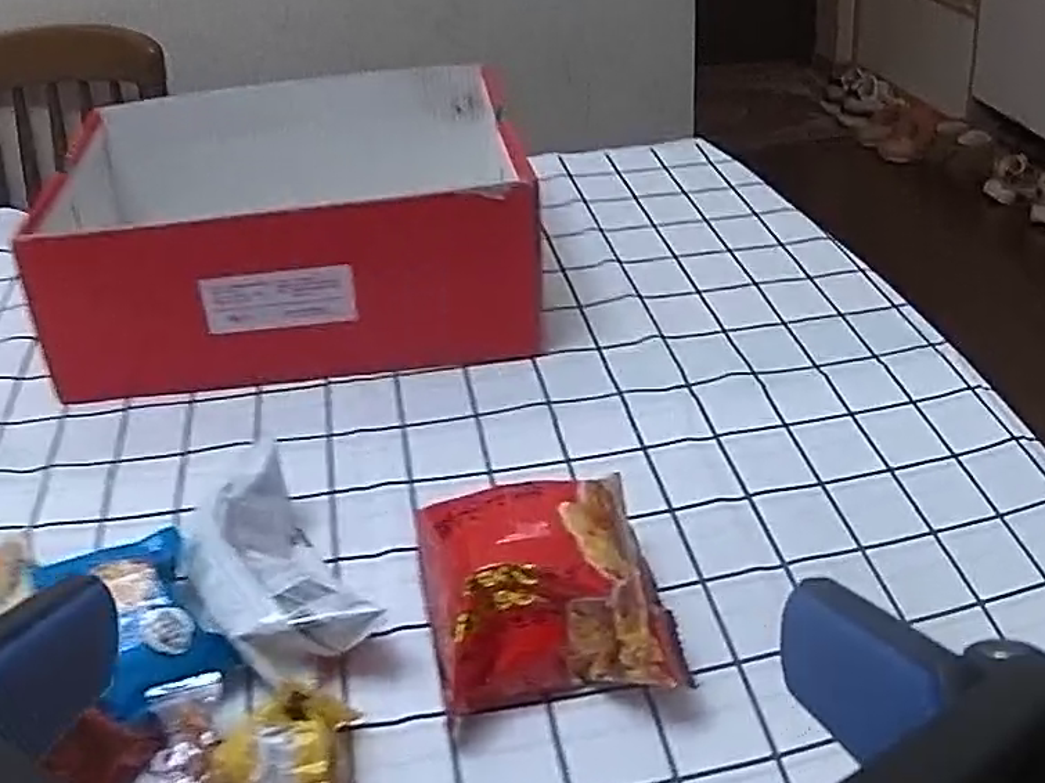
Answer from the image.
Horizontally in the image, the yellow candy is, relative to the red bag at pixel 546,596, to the left.
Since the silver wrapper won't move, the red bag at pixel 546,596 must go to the left in the image to meet it.
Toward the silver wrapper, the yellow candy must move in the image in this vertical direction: up.
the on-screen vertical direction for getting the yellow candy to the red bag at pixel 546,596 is up
